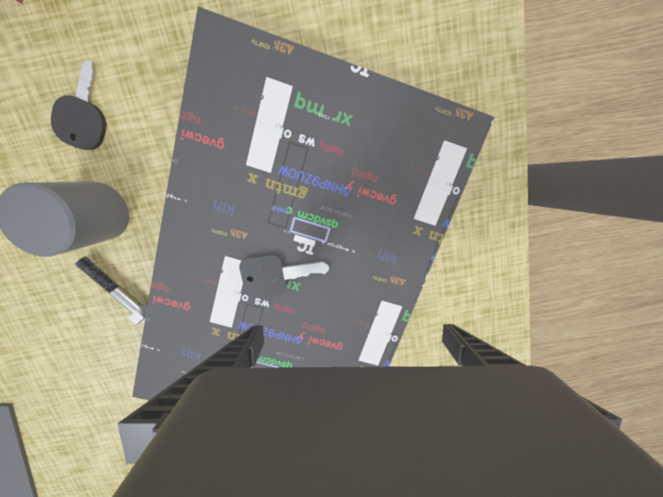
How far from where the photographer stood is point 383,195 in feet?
0.521

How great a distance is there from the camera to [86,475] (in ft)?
0.735

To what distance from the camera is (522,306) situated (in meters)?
0.197

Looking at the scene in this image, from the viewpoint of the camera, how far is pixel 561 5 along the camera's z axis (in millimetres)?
838

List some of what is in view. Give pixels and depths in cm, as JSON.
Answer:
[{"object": "book", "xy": [298, 198], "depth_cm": 15.8}, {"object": "cylinder", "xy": [61, 215], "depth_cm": 13.2}, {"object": "key", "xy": [273, 274], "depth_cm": 16.5}, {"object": "bolt", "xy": [113, 289], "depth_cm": 17.6}]

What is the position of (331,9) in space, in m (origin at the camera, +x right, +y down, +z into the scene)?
(0.000, -0.130, 0.149)

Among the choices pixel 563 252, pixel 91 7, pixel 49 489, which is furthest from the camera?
pixel 563 252

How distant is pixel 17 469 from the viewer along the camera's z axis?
217mm

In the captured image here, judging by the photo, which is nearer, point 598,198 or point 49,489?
point 49,489

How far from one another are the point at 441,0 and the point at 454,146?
79 millimetres

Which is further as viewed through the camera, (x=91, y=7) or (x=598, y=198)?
(x=598, y=198)

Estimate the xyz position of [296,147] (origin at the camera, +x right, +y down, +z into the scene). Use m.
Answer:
(-0.019, -0.056, 0.151)

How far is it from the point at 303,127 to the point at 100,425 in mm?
268

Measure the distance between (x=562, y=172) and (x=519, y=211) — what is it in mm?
445

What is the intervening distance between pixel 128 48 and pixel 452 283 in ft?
0.792

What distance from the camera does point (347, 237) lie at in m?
0.164

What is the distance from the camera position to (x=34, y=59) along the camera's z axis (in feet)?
0.495

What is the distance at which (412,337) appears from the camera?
0.201 m
